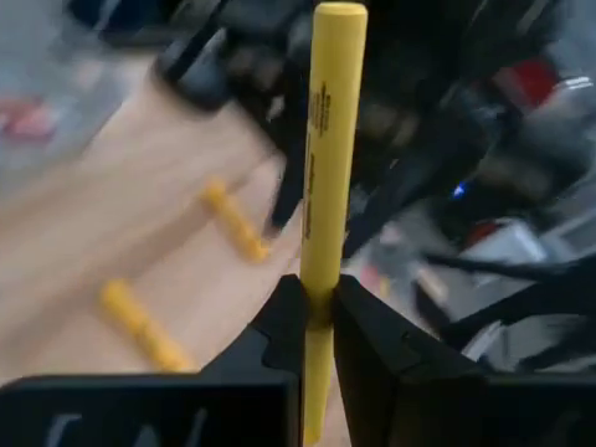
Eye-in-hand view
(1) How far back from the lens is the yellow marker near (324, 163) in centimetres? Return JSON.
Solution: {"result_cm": 8.5}
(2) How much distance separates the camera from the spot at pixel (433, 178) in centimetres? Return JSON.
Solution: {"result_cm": 18.4}
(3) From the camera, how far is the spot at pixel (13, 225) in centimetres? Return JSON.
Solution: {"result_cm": 33.0}
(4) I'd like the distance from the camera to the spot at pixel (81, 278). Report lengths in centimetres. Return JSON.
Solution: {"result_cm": 34.6}
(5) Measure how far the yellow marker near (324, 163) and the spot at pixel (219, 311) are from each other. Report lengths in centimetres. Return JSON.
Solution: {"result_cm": 37.8}
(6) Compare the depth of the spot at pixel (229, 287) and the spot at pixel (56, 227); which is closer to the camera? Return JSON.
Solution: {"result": "spot at pixel (56, 227)"}
